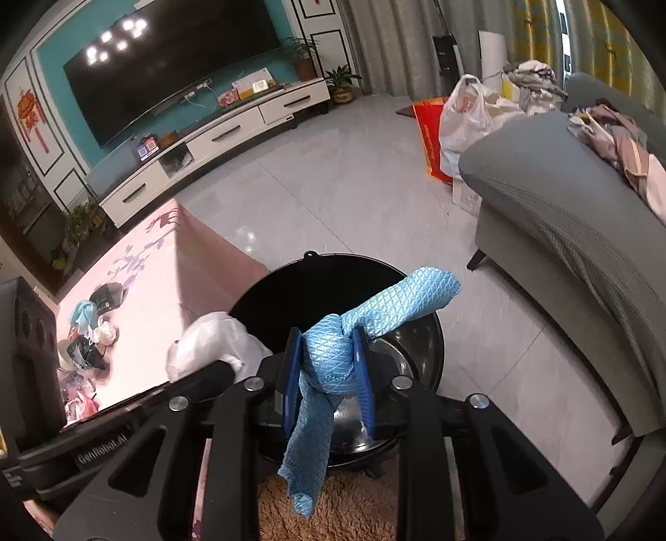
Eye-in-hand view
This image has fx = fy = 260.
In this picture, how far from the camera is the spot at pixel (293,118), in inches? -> Estimated at 71.0 in.
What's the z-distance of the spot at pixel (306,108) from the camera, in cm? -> I'd say 180.4 cm.
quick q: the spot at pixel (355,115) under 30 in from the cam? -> nope
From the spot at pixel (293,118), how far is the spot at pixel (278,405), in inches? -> Estimated: 85.3 in.
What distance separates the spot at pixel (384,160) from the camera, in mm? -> It's roughly 1185 mm from the lens.
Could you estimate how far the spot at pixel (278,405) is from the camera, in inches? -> Estimated at 2.7 in.
